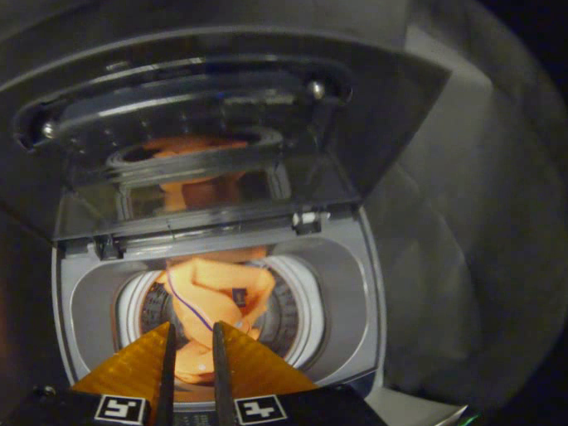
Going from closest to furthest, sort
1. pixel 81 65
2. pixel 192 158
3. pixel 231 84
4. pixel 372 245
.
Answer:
pixel 81 65 < pixel 231 84 < pixel 192 158 < pixel 372 245

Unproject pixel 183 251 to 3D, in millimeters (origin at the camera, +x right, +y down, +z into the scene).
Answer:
(-91, 41, 231)

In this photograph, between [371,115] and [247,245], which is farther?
[247,245]

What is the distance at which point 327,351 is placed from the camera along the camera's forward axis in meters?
0.270

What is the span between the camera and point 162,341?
111mm

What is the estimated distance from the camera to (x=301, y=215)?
0.848 feet

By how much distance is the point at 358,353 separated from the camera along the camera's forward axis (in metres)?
0.252

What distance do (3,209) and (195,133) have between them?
0.185 meters

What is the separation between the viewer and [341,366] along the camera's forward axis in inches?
9.57

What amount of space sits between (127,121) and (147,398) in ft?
0.465

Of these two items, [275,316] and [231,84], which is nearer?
[231,84]

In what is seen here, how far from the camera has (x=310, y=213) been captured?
261mm

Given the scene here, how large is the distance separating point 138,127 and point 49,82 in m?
0.056

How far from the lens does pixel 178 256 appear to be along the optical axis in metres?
0.231

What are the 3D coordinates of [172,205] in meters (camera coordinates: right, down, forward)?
(-0.085, -0.007, 0.193)

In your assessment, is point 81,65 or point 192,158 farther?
point 192,158

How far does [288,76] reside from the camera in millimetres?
120

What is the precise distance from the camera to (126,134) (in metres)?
0.117

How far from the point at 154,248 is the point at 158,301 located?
3.40 inches

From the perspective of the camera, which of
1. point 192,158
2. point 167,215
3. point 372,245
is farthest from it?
point 372,245

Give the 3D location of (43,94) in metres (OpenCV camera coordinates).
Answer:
(-0.105, -0.069, 0.074)

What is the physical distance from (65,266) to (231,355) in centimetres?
22.1

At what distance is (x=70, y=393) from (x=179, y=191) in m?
0.162
